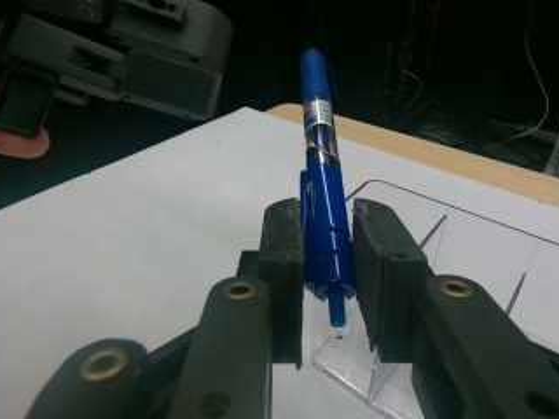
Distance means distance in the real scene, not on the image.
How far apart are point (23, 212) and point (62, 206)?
35 mm

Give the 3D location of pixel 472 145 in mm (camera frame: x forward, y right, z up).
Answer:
(1582, 822, 271)

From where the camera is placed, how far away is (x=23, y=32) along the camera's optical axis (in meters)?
0.155

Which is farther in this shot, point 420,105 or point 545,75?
point 420,105

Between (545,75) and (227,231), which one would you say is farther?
(545,75)

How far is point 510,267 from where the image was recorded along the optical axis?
17.1 centimetres

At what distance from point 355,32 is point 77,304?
1384mm

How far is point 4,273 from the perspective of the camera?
30.6 cm

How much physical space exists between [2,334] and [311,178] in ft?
0.866

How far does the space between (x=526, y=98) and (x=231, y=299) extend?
6.168ft

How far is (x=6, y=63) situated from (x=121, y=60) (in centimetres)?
4.3

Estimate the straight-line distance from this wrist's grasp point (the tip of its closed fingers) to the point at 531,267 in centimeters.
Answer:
11.5

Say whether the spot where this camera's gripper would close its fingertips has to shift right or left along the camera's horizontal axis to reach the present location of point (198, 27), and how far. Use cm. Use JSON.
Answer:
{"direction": "left", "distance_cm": 4.1}

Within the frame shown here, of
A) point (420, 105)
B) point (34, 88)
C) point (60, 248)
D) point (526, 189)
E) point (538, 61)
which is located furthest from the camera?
point (420, 105)

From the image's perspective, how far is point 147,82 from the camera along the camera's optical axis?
0.167 m

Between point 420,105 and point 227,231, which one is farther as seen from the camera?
point 420,105

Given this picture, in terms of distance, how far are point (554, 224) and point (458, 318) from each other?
334 mm

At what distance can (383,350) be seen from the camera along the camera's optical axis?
0.076 metres

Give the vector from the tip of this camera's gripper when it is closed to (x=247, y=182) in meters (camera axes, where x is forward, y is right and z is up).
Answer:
(0.288, -0.046, 0.035)

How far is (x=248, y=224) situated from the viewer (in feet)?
1.126

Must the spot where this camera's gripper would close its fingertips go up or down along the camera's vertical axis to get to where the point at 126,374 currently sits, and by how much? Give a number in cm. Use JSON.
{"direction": "down", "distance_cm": 1.7}

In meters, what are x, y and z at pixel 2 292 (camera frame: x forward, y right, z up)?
(0.289, -0.207, -0.062)

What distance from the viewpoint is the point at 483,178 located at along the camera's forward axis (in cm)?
41.8

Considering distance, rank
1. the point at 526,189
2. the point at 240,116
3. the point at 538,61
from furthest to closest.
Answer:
the point at 538,61
the point at 240,116
the point at 526,189

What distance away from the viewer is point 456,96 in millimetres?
1659

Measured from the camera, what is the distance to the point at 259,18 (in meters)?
1.336

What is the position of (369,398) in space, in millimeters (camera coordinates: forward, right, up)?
(201, 48, -102)
